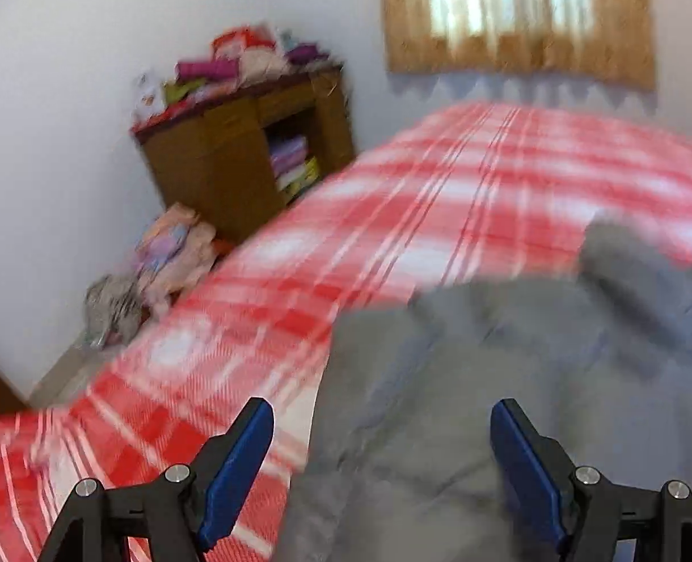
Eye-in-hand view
From the lens, point x=290, y=89 is about 1.58 meters away.
For point x=418, y=363 versus point x=442, y=45, closer to the camera is point x=418, y=363.
The distance from the camera to point x=140, y=268 is 1.40 meters.
Point x=579, y=206 has a depth from the camera of 0.33 meters.
Point x=488, y=55 appears at a camera distance of 1.45 meters.
